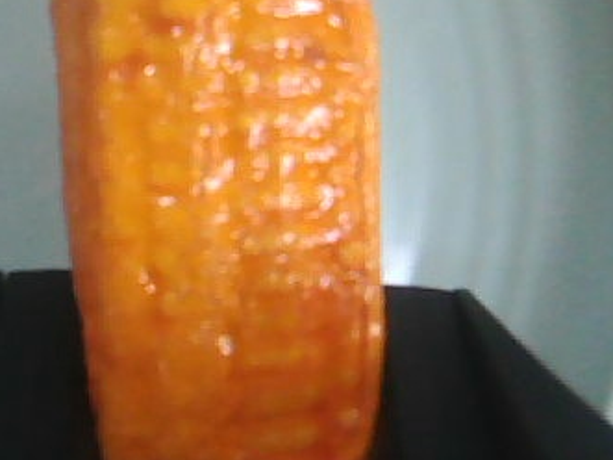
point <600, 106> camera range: 15 cm
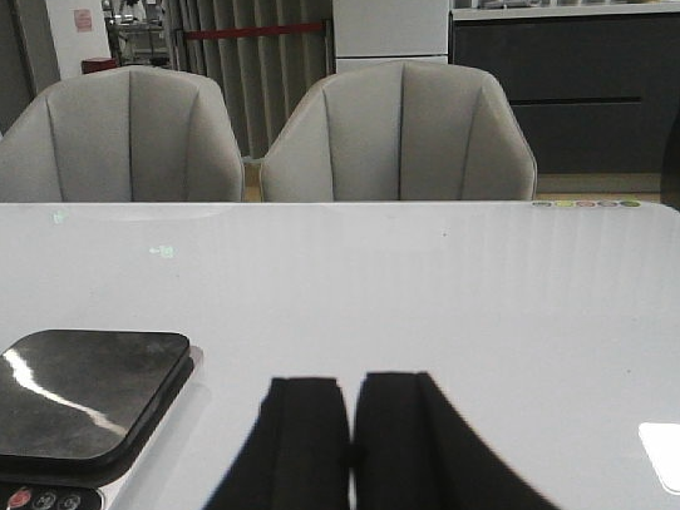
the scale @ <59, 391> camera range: 41 cm
